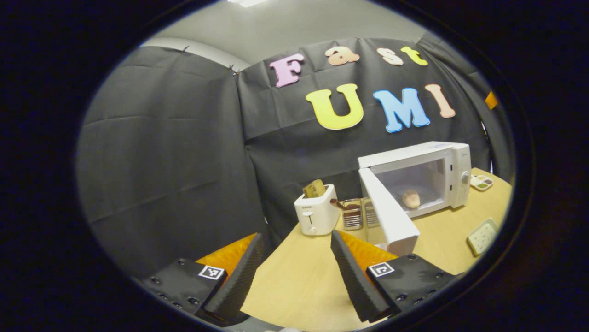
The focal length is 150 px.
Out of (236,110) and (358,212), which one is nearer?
(358,212)

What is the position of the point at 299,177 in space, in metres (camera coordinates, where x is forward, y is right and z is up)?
(0.910, 0.036, -0.068)

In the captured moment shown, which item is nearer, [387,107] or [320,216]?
[320,216]

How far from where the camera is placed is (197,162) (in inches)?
25.23

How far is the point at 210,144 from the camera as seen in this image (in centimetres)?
72.3

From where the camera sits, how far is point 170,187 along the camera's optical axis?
494 mm

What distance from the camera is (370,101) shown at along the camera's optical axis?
754 mm

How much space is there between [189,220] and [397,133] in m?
1.26

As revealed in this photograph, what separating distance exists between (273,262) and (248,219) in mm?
450

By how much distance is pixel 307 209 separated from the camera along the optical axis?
1.638 ft

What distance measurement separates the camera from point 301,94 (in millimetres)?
889

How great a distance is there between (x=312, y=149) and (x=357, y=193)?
1.343ft

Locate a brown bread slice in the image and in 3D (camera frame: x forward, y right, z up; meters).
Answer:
[314,188], at (0.575, 0.081, -0.091)

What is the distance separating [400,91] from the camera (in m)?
0.67

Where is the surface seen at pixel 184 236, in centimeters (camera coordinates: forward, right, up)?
(47.2, -51.2, -36.1)

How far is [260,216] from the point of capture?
0.89 meters

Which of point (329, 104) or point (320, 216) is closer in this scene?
point (320, 216)

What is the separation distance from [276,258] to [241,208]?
45.0 cm

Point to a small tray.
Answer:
(481, 182)
